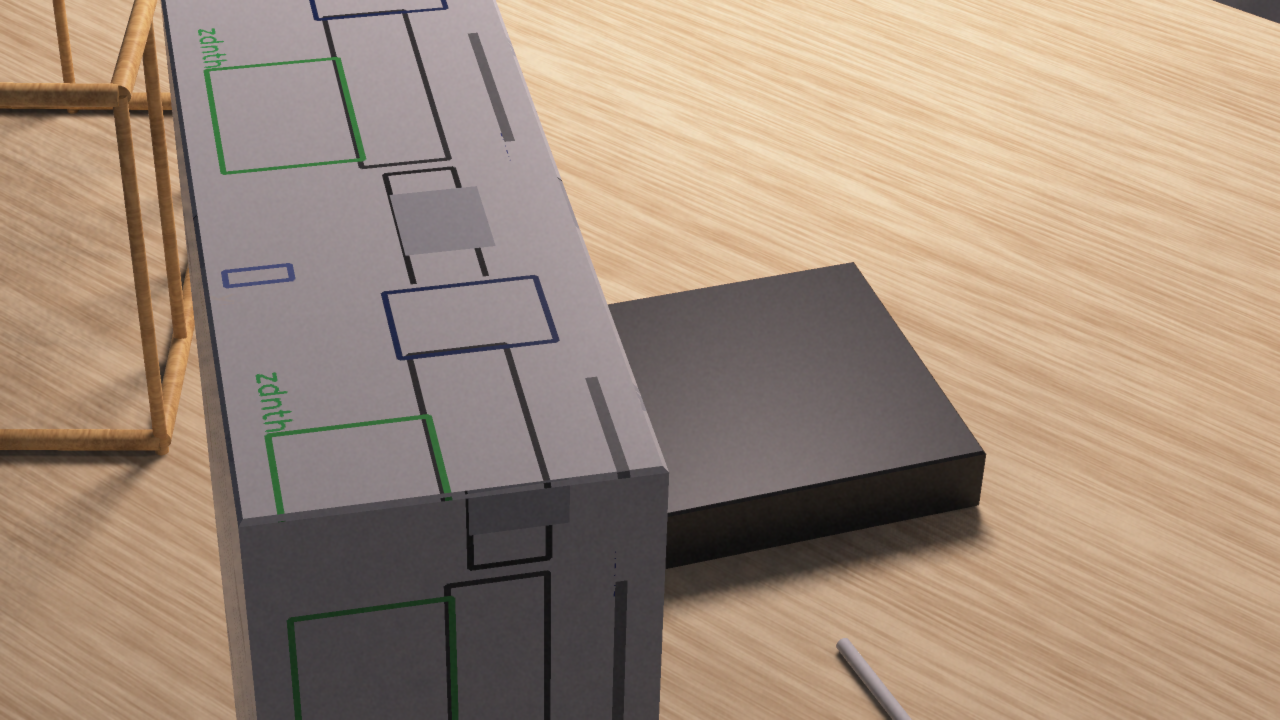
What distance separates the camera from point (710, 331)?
0.73 metres

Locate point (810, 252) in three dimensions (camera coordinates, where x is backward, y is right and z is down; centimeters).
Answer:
(-79.7, 5.6, -3.5)

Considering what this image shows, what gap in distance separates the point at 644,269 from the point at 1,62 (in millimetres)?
261

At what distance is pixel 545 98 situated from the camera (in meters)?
0.87

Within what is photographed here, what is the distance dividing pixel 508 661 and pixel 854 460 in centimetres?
31.8

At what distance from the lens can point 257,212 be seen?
1.335ft

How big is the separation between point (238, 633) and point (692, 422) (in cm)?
27.2

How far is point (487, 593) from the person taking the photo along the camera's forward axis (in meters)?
0.36

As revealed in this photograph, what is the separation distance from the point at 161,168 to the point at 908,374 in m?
0.22

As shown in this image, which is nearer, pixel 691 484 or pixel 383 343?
pixel 383 343

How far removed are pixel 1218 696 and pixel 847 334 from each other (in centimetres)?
15.8

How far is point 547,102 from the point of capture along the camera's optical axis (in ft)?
2.85

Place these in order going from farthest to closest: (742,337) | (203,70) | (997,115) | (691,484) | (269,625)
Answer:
(997,115) > (742,337) > (691,484) > (203,70) > (269,625)

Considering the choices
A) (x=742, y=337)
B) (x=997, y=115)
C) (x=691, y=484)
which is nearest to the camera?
(x=691, y=484)

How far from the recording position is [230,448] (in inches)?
14.10

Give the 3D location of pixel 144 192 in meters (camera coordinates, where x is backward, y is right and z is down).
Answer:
(-0.815, -0.165, -0.056)

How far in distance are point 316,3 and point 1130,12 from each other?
532 millimetres

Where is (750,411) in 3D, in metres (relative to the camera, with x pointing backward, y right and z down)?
(-0.696, 0.031, 0.015)

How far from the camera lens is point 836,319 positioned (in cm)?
73.3

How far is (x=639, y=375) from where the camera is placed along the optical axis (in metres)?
0.71

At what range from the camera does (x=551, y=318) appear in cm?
38.5

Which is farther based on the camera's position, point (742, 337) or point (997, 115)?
point (997, 115)
